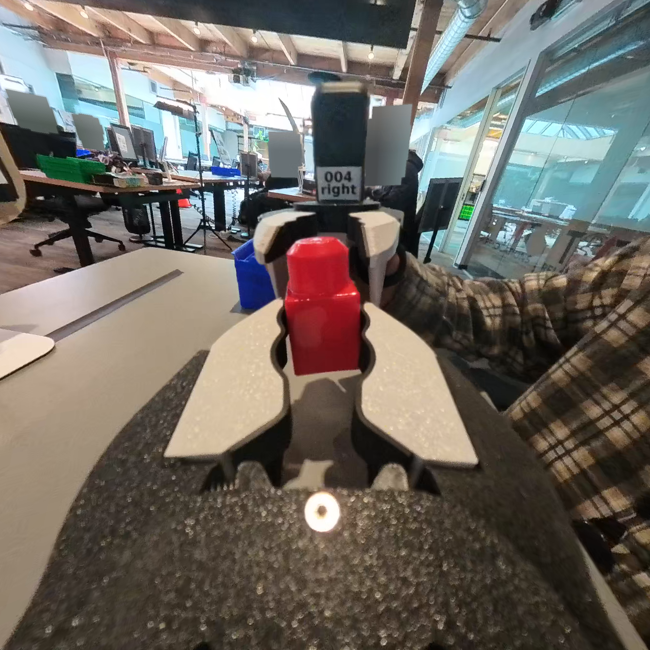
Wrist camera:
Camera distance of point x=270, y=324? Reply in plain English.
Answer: The z-distance from the camera to point x=270, y=324 is 10.6 centimetres.
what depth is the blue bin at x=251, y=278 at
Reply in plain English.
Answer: The blue bin at x=251, y=278 is at a depth of 46.9 centimetres.
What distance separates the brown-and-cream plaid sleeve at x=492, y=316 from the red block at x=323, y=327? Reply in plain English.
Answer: The vector from the brown-and-cream plaid sleeve at x=492, y=316 to the red block at x=323, y=327 has a length of 33.1 centimetres.
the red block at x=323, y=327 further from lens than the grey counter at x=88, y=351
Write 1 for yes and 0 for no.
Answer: 0
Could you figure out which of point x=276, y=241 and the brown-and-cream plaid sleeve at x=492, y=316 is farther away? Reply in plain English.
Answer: Depth comparison of point x=276, y=241 and the brown-and-cream plaid sleeve at x=492, y=316: the farther is the brown-and-cream plaid sleeve at x=492, y=316.
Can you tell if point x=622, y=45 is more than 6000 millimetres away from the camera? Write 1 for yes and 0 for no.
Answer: 0
